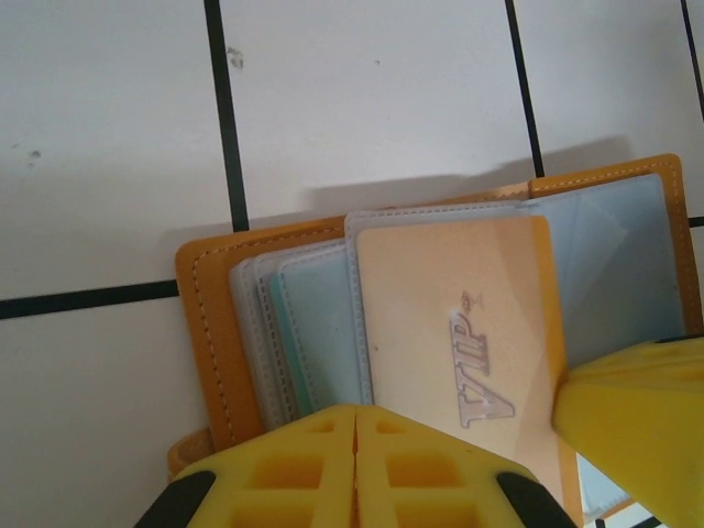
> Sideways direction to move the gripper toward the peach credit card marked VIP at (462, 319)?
right
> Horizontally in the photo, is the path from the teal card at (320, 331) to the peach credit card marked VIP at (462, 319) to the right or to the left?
right
